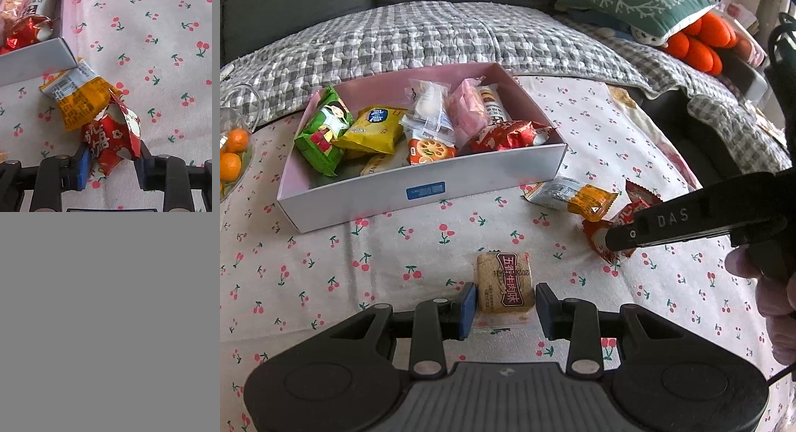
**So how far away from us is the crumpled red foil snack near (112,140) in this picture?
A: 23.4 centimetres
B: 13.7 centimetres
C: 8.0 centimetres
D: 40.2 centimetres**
B

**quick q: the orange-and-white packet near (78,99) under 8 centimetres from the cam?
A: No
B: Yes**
A

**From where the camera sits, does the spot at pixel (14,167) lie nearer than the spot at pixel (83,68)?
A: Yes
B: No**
A

